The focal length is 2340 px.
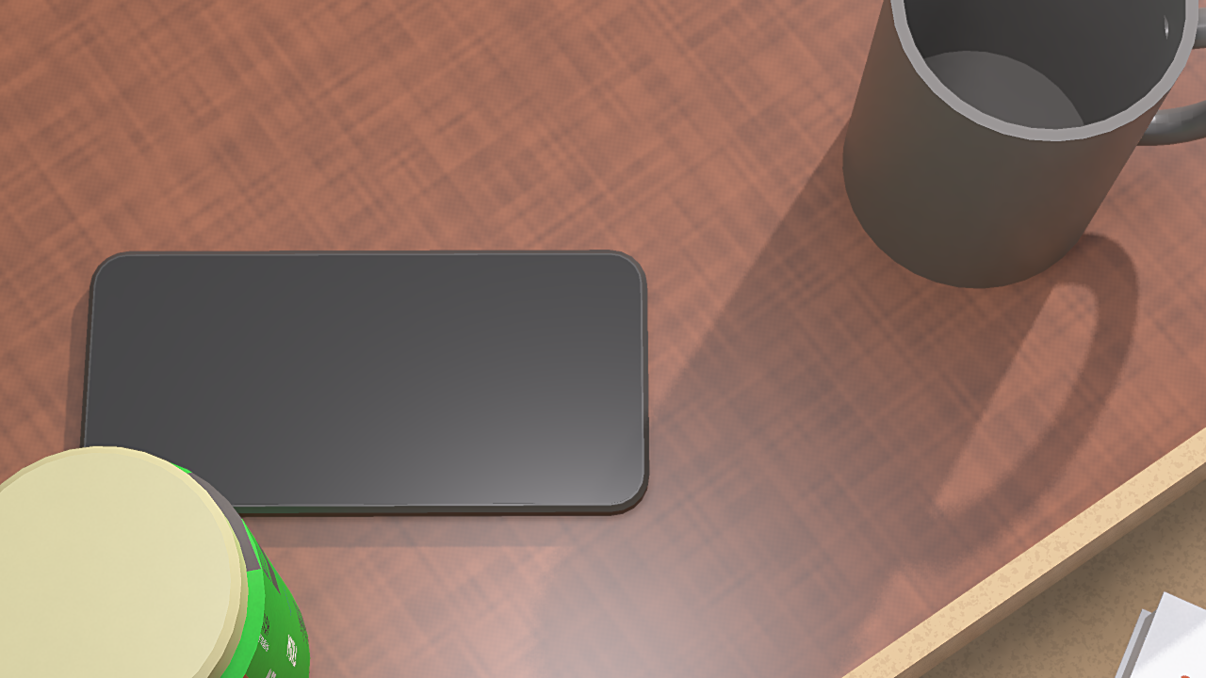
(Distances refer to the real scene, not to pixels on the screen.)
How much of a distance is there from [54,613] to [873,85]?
24.0cm

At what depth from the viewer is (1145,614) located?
621 millimetres

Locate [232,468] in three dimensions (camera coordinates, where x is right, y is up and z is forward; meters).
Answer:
(-0.099, -0.035, 0.627)

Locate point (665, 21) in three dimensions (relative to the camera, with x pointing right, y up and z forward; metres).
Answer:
(0.018, 0.092, 0.674)

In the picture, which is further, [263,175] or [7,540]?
[263,175]

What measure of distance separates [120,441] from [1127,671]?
10.79 inches

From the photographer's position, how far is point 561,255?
645 mm

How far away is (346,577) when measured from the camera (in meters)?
0.627

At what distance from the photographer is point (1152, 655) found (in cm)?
59.3

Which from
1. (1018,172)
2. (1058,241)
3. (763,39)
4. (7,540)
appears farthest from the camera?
(763,39)

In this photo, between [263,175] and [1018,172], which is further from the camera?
[263,175]

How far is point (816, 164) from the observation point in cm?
66.2

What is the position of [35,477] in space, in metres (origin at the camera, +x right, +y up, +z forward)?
(-0.125, -0.031, 0.516)

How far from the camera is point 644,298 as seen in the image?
0.642m

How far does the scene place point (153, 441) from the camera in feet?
2.064

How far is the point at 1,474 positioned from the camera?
635 millimetres

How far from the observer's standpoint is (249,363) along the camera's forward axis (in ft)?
2.085

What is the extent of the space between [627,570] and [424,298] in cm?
9.3

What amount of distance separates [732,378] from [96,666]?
21.0 centimetres

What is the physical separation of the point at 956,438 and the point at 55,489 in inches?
9.85

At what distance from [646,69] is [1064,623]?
19.5 centimetres

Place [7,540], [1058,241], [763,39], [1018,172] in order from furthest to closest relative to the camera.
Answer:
1. [763,39]
2. [1058,241]
3. [1018,172]
4. [7,540]

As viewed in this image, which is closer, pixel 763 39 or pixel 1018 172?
pixel 1018 172
